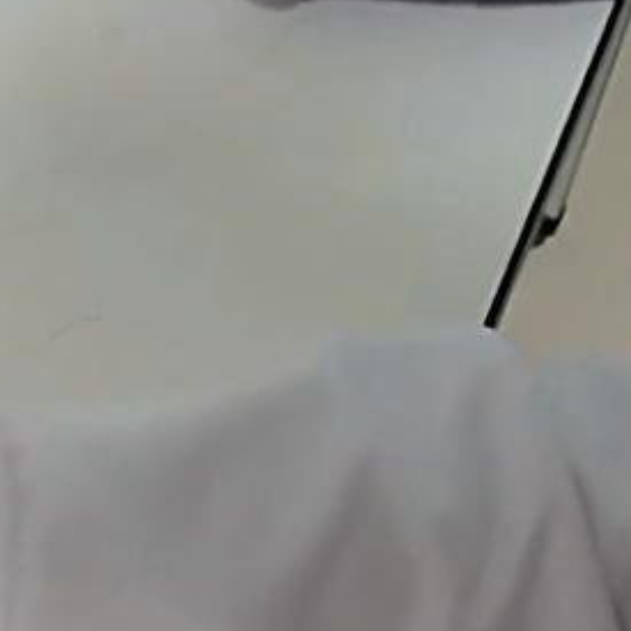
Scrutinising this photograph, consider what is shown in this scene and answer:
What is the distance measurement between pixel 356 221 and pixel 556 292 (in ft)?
4.103

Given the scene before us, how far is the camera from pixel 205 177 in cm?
40.0

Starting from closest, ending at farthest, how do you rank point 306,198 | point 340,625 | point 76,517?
point 76,517
point 340,625
point 306,198

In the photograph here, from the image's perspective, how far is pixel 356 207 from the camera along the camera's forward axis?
0.407 metres

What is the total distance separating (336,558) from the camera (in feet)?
0.805

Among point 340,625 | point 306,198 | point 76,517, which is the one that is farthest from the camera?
point 306,198

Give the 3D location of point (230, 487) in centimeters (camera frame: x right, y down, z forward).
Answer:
(-1.4, 2.9, 23.8)

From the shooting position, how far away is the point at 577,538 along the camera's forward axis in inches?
10.14

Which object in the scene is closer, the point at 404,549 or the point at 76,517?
the point at 76,517

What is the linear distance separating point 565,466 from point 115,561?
0.085 metres

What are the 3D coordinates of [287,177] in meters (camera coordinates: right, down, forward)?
(-0.008, -0.039, 0.401)

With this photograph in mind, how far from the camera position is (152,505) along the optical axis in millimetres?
233

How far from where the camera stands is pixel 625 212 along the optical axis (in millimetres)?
1610

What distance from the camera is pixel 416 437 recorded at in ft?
0.842

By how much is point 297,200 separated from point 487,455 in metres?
0.159

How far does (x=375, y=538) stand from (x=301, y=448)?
0.020 m

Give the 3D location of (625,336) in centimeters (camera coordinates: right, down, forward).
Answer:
(34.5, 2.2, 162.9)

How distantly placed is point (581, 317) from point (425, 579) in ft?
4.651

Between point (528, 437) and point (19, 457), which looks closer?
point (19, 457)

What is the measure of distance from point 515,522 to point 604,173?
4.863ft

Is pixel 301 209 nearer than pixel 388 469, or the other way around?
pixel 388 469

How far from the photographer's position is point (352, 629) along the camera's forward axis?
0.251m

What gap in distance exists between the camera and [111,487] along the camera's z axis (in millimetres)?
231
